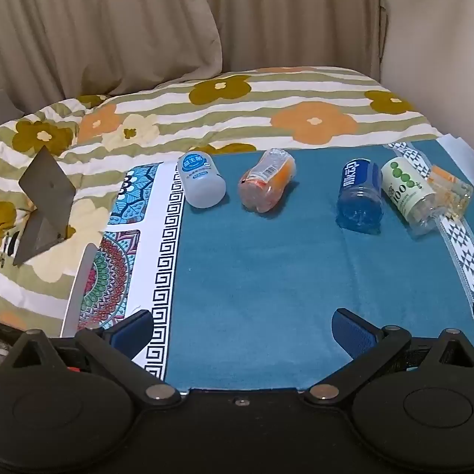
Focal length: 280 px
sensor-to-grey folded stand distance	617 millimetres
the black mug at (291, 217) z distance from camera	No black mug visible
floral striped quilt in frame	1
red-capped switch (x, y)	Red-capped switch not found
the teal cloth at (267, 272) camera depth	347 millimetres
